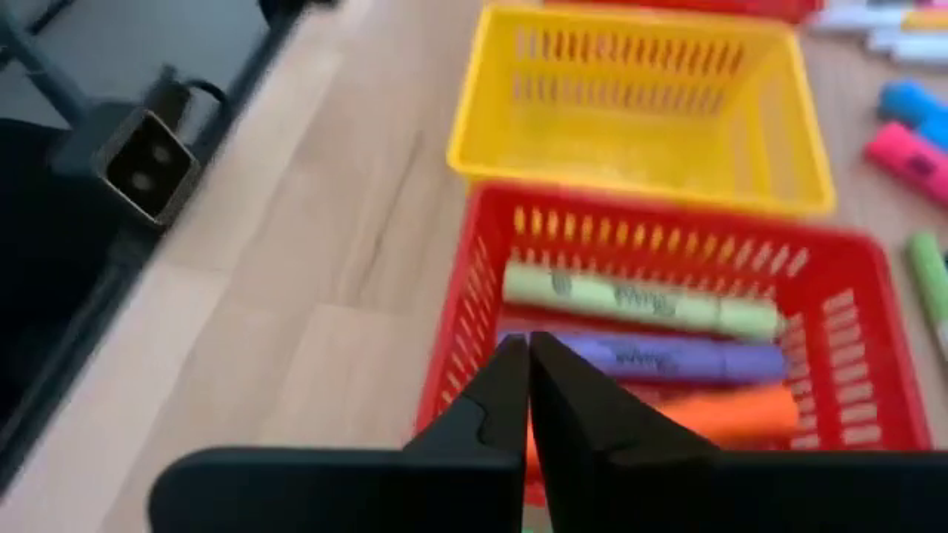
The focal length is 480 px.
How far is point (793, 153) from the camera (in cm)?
20.6
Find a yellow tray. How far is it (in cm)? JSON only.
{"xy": [643, 102], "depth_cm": 27.0}
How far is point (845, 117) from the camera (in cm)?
27.7
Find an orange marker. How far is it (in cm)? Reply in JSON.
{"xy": [728, 415], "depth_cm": 18.3}
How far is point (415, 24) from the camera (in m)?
0.326
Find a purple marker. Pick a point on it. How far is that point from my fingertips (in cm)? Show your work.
Where the fingertips would meet: at (524, 350), depth ≈ 10.9 cm
Purple marker: at (651, 360), depth ≈ 19.2 cm
Ahead = object depth - fingertip depth = 19.2 - 10.9 = 8.3 cm
Right of the fingertips ≈ 5.9 cm
Down from the fingertips ≈ 1.8 cm
Total distance = √(ahead² + right² + down²) = √(8.3² + 5.9² + 1.8²) = 10.3 cm
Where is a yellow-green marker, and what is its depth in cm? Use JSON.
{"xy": [637, 301], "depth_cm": 20.5}
